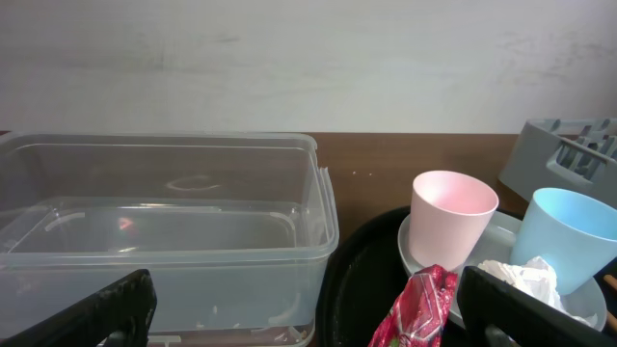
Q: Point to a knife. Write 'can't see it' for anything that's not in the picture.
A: can't see it
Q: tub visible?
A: yes
